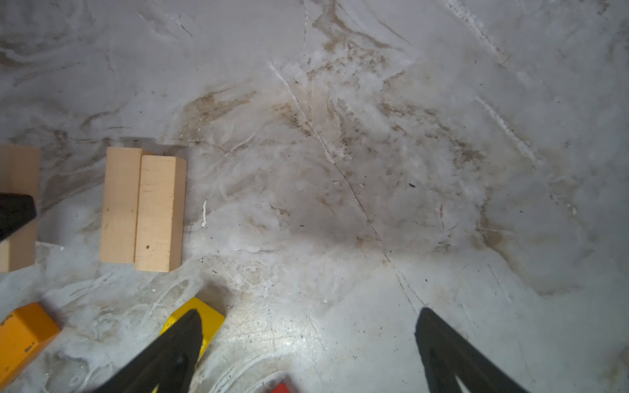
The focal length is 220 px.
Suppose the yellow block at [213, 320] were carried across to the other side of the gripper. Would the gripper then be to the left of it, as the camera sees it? yes
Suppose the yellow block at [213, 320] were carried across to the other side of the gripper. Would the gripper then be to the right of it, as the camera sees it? no
